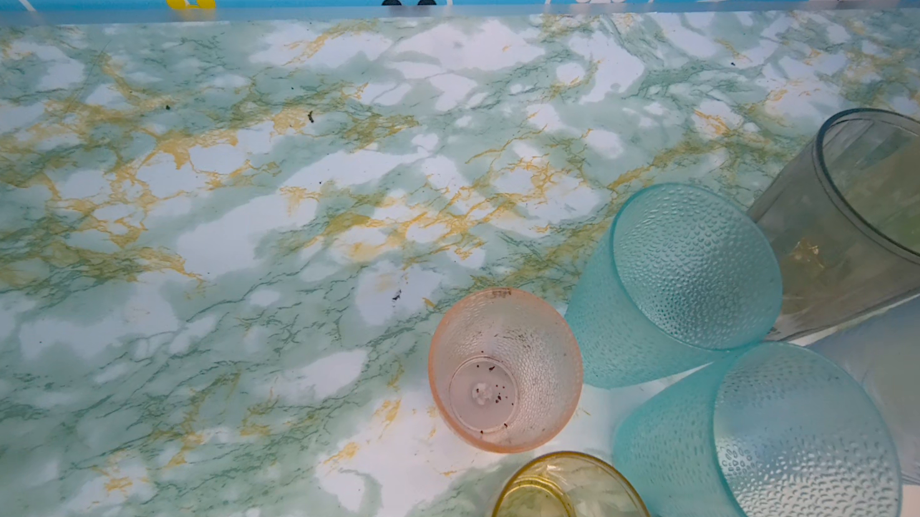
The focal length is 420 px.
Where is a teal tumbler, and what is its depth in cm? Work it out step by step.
Position in the image: (638, 320)
Edge pixels: (640, 192), (695, 366)
Size in pixels = sqrt((695 - 640)^2 + (366 - 192)^2) = 182 px
Physical size: about 7.8 cm
Distance = focal length * physical size / size in pixels = 420 * 7.8 / 182 = 18.0 cm
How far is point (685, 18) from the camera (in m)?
0.426
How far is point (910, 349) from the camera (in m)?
0.172
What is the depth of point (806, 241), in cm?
19.2
